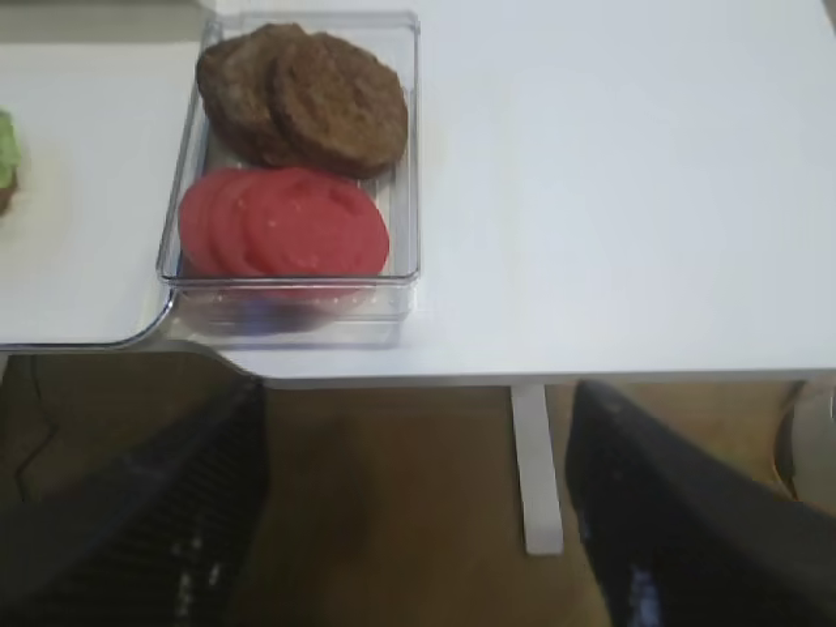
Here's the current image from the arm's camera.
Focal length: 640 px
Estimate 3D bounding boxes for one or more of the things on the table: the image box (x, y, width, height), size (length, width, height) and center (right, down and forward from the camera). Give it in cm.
clear plastic container: [157, 12, 264, 332]; [19.8, 13.3, 5.2]; [-6.7, -8.9, 38.0] cm

